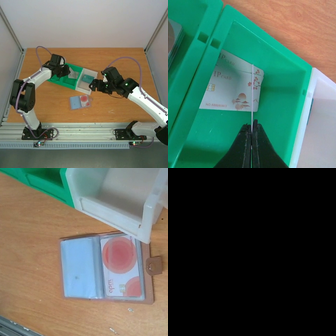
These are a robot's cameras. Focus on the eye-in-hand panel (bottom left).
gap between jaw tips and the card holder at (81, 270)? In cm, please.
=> Approximately 23.1 centimeters
